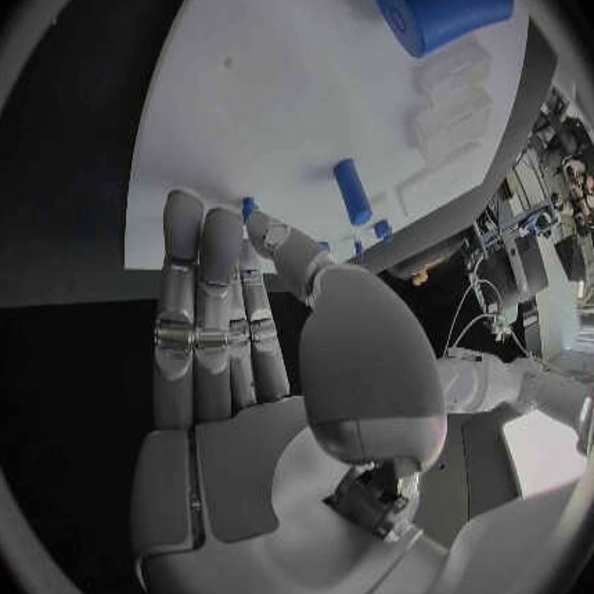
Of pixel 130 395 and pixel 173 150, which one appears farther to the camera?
pixel 130 395

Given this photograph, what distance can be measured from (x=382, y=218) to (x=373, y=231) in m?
0.047

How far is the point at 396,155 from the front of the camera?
5.41 inches

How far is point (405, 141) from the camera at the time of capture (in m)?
0.123

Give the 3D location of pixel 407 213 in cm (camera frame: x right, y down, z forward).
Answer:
(18.2, -10.8, 26.3)

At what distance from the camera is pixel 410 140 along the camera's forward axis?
121 millimetres

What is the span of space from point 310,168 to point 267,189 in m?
0.036

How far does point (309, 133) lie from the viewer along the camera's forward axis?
101mm

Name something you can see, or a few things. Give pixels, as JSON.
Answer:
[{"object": "cylinder", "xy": [439, 2]}]

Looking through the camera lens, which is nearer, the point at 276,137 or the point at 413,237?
the point at 276,137

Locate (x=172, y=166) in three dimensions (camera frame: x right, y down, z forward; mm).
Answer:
(-74, -62, 85)

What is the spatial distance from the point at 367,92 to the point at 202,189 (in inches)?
4.71

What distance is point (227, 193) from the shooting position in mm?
125

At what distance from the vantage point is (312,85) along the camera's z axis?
0.072 meters

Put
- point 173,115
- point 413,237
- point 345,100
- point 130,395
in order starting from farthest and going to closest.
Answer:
1. point 413,237
2. point 130,395
3. point 345,100
4. point 173,115

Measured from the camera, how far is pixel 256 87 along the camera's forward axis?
0.067 metres

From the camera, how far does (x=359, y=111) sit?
9.3 centimetres

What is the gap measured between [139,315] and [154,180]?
0.803ft
